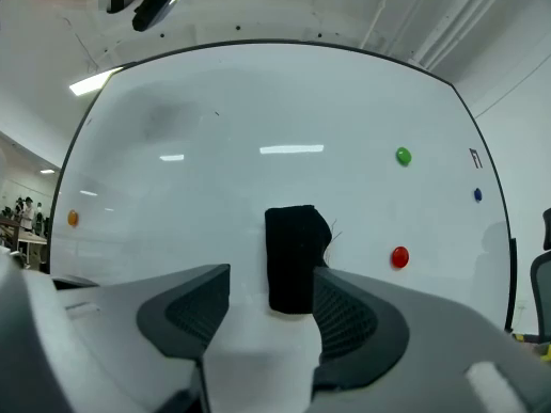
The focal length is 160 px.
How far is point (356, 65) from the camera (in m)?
0.316
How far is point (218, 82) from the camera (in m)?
0.284
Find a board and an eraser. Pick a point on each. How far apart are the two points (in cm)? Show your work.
Board: pixel (247, 186), depth ≈ 21.6 cm
Eraser: pixel (295, 258), depth ≈ 16.3 cm
Gap in the image plane ≈ 9.7 cm
Depth gap = 21.6 - 16.3 = 5.3 cm
Total distance = √(gap in the image plane² + depth gap²) = √(9.7² + 5.3²) = 11.1 cm
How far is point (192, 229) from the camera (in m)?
0.197
